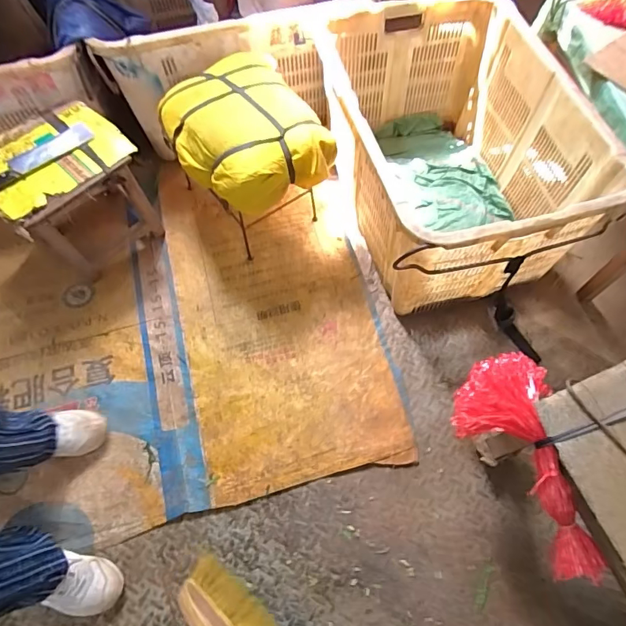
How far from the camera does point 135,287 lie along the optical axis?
1086mm

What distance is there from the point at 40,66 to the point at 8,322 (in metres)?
0.55

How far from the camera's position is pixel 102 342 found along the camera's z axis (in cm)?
101.9

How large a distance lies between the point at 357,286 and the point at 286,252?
0.672ft

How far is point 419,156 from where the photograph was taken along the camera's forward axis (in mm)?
1203

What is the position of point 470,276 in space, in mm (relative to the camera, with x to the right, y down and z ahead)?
(320, -74, 876)

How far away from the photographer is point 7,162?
35.24 inches

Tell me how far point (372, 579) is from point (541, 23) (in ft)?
4.20

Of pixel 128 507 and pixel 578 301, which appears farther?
pixel 578 301

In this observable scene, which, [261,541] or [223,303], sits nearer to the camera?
[261,541]

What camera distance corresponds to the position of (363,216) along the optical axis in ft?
3.41

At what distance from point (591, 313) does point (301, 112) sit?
788 millimetres

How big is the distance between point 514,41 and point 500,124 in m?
0.19

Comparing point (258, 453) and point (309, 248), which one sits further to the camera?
point (309, 248)

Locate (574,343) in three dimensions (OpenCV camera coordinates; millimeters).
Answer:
(597, 69, 970)

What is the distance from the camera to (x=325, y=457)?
0.90 metres

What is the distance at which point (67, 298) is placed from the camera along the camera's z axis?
1068 mm

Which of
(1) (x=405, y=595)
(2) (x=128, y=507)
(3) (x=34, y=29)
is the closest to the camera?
(1) (x=405, y=595)

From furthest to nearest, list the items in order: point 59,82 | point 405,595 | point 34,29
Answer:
point 34,29
point 59,82
point 405,595

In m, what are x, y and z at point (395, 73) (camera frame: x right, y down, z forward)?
(0.208, -0.597, 1.111)

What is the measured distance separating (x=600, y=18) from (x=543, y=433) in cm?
90.1

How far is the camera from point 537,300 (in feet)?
3.36

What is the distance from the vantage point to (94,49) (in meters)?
0.93
